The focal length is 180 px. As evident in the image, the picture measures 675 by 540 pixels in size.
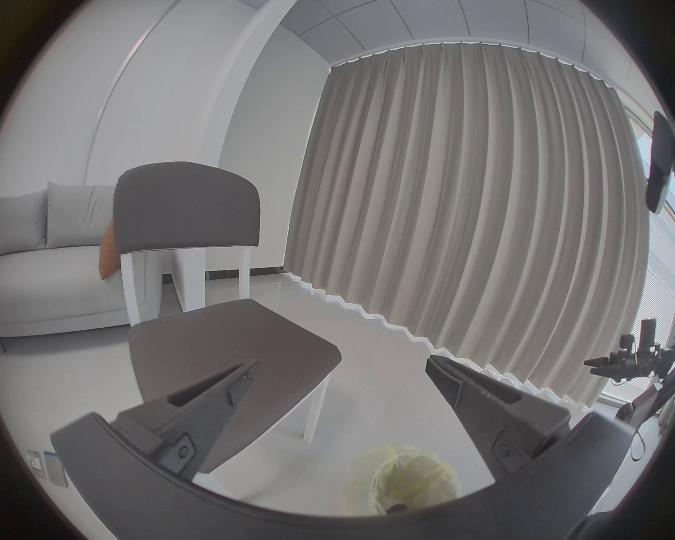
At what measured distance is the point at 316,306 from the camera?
65.92 inches

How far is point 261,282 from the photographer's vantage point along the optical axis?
1925 millimetres

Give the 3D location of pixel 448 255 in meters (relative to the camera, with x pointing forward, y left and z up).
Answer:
(1.232, -0.812, 0.114)

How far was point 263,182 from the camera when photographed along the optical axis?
172.2 centimetres

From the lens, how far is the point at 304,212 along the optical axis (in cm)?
207.7

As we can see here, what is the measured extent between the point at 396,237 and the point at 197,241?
4.566 feet

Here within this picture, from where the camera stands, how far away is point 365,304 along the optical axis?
5.624 feet

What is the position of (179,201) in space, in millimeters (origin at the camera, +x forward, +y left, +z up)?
(340, 386, 169)

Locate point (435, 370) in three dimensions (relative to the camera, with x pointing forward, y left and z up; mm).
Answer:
(81, -50, -52)

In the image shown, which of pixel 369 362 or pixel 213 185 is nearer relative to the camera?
pixel 213 185

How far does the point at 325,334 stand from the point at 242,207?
1.007 meters

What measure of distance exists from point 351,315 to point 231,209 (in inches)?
53.81

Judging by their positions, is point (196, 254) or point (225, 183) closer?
point (225, 183)

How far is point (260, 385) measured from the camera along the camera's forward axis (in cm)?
28.6

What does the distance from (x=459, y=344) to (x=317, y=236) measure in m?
1.699

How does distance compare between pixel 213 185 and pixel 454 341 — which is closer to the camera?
pixel 213 185

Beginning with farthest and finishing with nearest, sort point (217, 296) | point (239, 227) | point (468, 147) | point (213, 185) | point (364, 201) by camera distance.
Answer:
point (364, 201), point (217, 296), point (468, 147), point (239, 227), point (213, 185)

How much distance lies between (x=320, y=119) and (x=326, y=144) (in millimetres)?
447

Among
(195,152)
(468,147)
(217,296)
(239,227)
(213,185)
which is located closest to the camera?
(213,185)

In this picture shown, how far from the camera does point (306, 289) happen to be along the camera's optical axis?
2038 mm

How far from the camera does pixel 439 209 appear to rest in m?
1.273

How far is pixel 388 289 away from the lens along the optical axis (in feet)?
5.220

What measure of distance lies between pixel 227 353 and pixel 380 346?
110.2 cm
